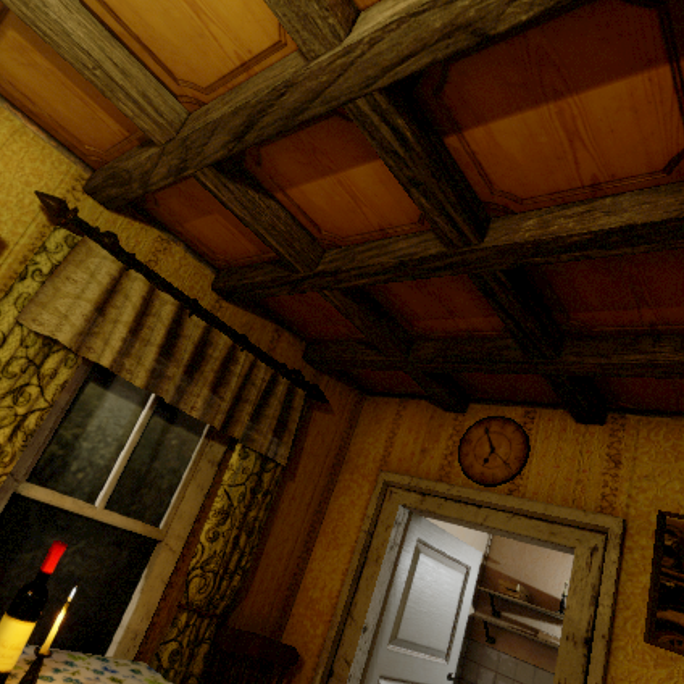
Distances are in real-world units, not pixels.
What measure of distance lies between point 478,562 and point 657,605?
188 cm

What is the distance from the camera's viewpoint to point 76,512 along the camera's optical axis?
2.50 meters

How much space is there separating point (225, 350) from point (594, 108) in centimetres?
210

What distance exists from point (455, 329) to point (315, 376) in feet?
4.16

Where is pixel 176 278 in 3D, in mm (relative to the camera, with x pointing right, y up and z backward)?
(-936, 357, -2897)

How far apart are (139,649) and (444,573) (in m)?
2.10

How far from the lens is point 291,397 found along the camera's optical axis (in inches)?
128

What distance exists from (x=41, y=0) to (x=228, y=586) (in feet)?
9.23

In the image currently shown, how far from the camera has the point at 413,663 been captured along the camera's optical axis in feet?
11.3

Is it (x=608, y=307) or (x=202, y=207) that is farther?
(x=202, y=207)

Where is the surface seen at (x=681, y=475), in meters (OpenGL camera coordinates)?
(1.66, -0.66, -2.57)

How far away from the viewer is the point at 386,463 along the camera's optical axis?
3.66 m

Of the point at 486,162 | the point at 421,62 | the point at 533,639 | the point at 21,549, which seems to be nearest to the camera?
the point at 421,62

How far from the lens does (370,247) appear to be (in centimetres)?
229

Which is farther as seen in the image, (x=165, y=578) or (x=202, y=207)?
(x=165, y=578)

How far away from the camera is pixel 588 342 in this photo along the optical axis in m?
2.39

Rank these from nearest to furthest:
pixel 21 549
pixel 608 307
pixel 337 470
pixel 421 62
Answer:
1. pixel 421 62
2. pixel 608 307
3. pixel 21 549
4. pixel 337 470

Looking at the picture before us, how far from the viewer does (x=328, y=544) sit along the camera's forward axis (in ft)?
11.8

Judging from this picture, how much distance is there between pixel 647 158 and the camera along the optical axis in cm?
150

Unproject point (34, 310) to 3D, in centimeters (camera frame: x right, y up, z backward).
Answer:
(-131, 13, -217)

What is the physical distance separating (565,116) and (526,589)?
15.8ft

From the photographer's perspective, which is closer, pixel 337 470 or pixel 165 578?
pixel 165 578

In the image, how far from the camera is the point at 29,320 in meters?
2.16
